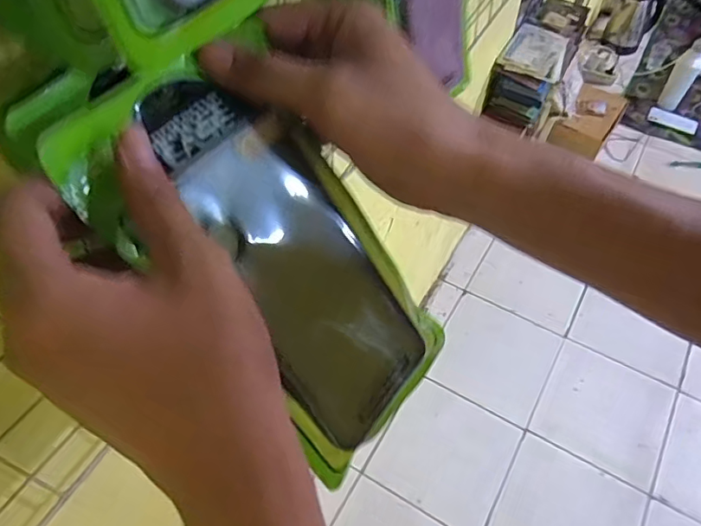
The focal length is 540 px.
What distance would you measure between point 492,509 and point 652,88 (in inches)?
66.64

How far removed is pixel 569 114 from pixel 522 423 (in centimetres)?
106.6

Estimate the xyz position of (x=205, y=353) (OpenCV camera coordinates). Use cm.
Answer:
(-4.5, 2.8, 16.7)

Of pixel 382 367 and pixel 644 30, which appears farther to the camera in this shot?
pixel 644 30

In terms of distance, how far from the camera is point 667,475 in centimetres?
125.4

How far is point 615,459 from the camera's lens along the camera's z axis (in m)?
1.248

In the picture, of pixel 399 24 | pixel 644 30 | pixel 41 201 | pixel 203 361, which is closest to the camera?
pixel 203 361

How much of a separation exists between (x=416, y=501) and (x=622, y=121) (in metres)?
1.491

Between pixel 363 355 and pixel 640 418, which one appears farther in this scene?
pixel 640 418

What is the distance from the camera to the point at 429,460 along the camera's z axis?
1253 millimetres

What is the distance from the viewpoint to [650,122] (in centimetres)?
190.2

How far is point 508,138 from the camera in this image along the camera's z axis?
23.5cm

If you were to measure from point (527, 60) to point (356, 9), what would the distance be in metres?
0.953

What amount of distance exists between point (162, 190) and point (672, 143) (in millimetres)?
2041

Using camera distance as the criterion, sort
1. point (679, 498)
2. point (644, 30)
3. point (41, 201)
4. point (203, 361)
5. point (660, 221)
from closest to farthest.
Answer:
point (203, 361)
point (41, 201)
point (660, 221)
point (679, 498)
point (644, 30)

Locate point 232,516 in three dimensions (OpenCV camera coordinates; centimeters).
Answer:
(-3.7, 7.9, 16.7)

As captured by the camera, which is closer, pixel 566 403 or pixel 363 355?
pixel 363 355

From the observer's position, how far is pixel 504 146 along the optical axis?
23.4 cm

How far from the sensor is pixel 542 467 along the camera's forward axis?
1247 millimetres

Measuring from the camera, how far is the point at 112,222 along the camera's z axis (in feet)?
0.674

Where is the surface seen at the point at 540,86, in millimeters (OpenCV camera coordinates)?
(379, -351, 1068)

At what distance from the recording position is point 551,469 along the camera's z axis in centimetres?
124.5

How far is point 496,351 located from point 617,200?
1.183 metres
